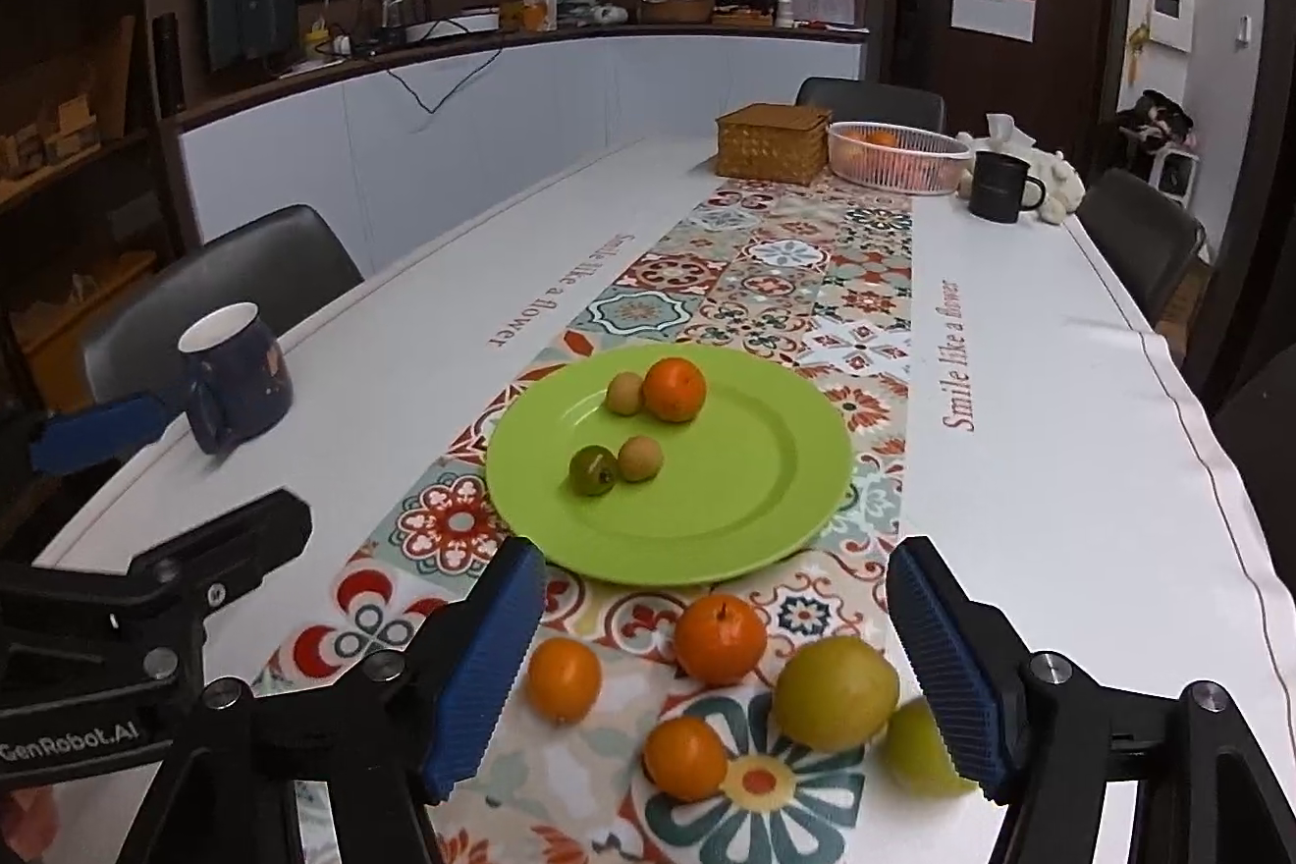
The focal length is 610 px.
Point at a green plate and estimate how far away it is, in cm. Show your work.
Pixel: (804, 453)
Edge pixels: (484, 469), (854, 460)
Span in the image = √((854 - 484)² + (469 - 460)²) = 370 px
Real span ≈ 21.8 cm
Distance from the camera = focal length × real span / span in the image = 610 × 21.8 / 370 = 35.9 cm
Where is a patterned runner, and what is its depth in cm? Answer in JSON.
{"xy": [786, 286], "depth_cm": 59.9}
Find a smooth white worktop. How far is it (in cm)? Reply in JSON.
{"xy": [1050, 453], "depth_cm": 38.6}
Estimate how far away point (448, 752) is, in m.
0.066
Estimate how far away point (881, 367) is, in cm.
47.5
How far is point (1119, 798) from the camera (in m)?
0.179
